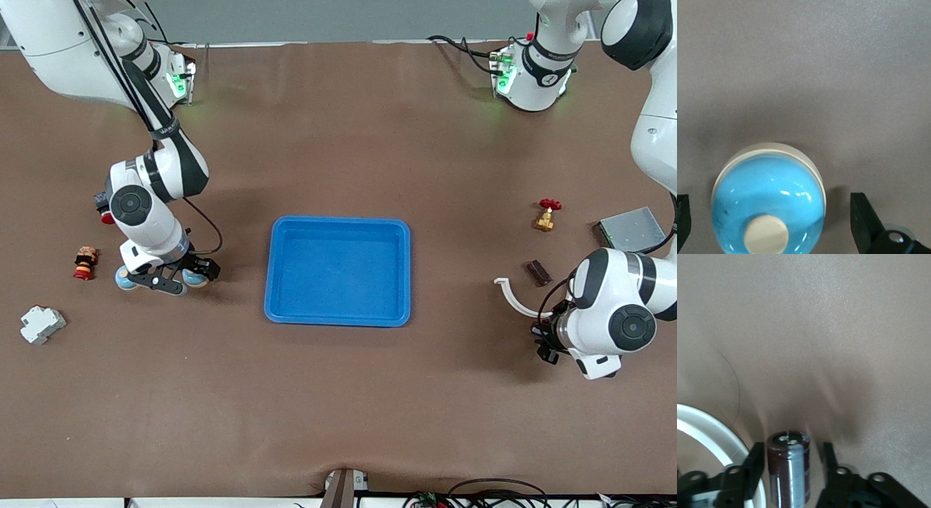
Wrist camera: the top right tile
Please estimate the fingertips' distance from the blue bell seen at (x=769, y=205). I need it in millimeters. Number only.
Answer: 48
